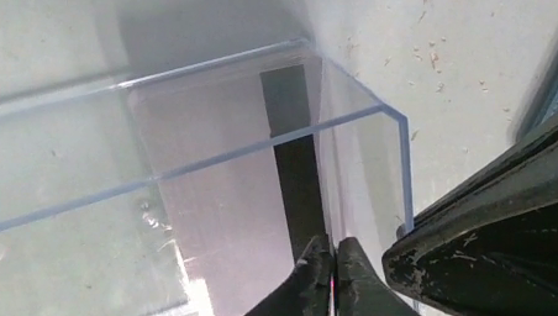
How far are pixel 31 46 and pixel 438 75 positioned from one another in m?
0.13

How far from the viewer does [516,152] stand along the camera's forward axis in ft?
0.35

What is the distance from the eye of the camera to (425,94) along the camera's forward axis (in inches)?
7.38

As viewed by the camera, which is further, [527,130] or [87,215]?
[527,130]

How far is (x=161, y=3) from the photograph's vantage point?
0.505ft

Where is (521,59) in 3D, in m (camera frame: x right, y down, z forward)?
(0.090, -0.037, 0.190)

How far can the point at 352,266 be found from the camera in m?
0.12

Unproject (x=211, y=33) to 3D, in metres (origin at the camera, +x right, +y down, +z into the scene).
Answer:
(-0.019, -0.036, 0.161)

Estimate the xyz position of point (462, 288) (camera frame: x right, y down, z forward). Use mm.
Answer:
(42, 30, 118)

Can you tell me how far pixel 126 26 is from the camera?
0.15 metres

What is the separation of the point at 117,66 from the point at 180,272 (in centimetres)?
7.7

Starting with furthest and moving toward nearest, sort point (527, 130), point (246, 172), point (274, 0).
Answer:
point (527, 130), point (246, 172), point (274, 0)

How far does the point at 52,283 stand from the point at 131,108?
68mm

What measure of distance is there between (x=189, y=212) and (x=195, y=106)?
0.04 metres

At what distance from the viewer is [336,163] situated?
188mm

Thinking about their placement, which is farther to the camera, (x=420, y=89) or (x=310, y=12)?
(x=420, y=89)

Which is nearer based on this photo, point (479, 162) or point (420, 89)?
point (420, 89)

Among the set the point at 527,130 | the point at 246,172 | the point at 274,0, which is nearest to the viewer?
the point at 274,0

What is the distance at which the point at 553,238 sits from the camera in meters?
0.10

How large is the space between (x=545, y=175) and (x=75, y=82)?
0.417ft

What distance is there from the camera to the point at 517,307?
10.9 cm

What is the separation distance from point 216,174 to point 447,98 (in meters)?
0.09

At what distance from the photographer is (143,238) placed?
18.5 centimetres
